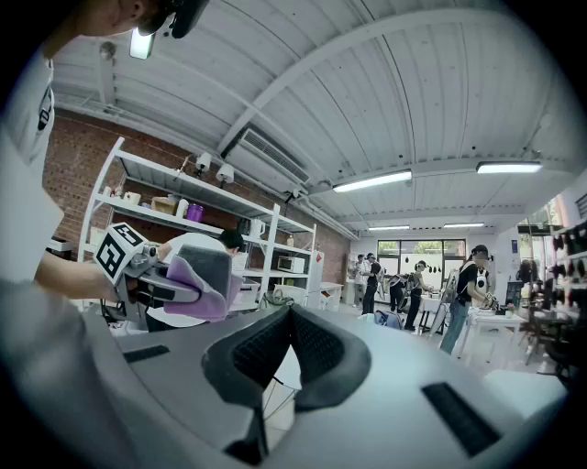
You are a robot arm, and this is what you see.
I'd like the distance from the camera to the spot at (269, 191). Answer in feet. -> 8.6 feet.
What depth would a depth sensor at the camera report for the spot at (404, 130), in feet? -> 3.9 feet.
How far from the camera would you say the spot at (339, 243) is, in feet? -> 16.6 feet.
